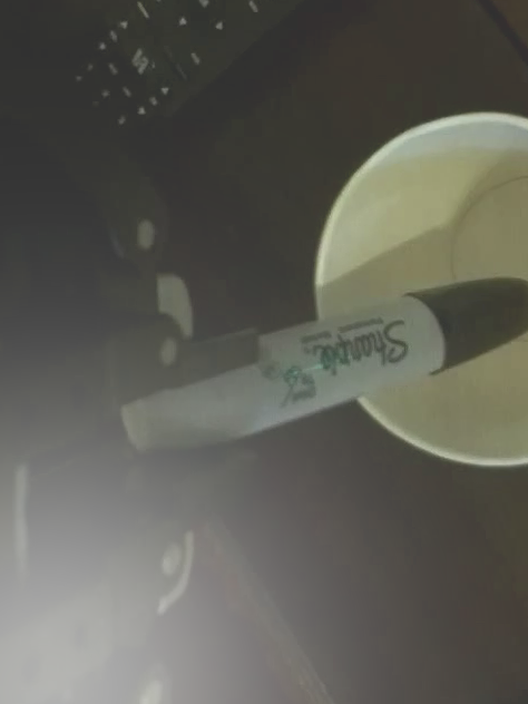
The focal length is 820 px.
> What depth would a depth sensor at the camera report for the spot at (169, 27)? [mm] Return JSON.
{"result_mm": 317}
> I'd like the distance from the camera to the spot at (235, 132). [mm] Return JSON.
{"result_mm": 348}
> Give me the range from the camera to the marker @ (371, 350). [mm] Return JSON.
{"result_mm": 195}
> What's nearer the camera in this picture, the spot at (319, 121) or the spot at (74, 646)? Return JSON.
{"result": "spot at (74, 646)"}
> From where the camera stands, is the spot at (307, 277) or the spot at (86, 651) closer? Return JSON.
{"result": "spot at (86, 651)"}
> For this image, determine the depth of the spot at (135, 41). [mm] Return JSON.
{"result_mm": 326}
